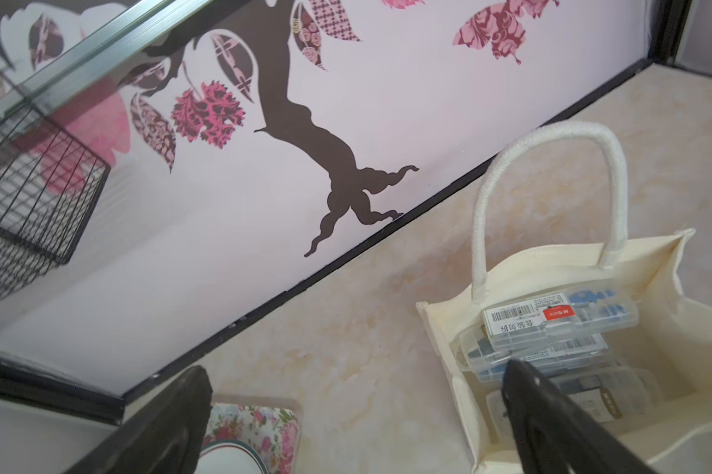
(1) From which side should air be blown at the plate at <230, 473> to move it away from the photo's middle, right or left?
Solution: Right
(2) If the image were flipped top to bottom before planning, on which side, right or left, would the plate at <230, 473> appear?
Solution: Left
